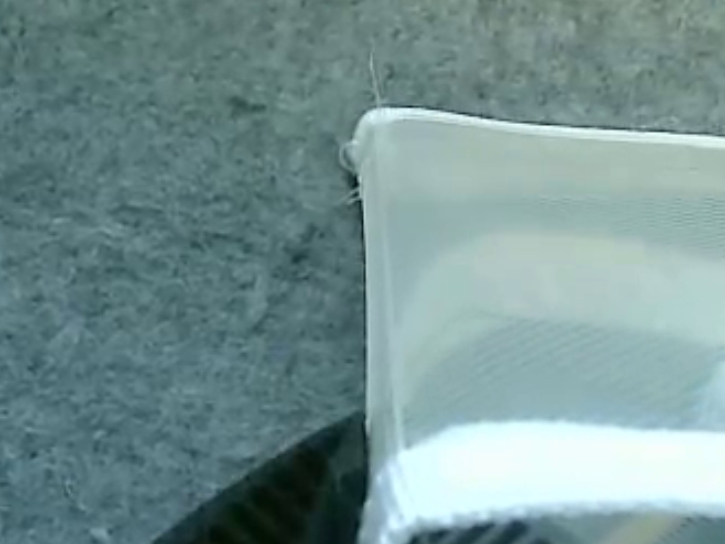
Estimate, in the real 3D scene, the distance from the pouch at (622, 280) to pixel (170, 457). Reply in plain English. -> From the pouch at (622, 280) to pixel (170, 457) it is 139 millimeters.
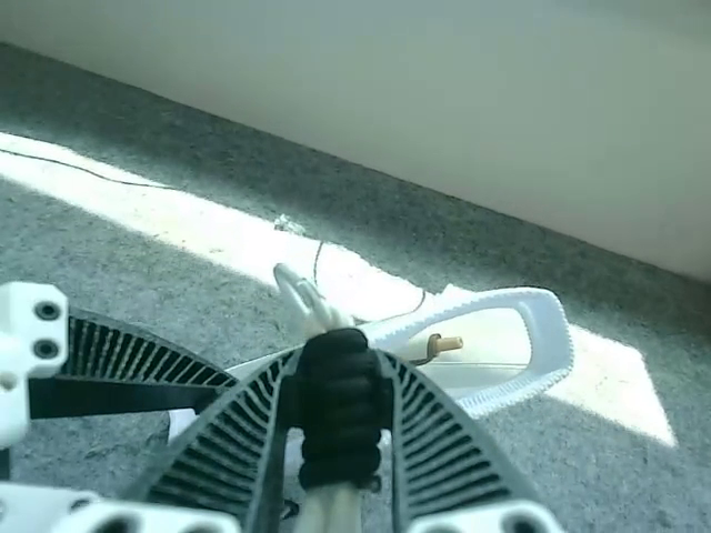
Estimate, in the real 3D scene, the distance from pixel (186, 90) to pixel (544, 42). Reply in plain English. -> From pixel (186, 90) to pixel (544, 42) it is 357 millimeters.
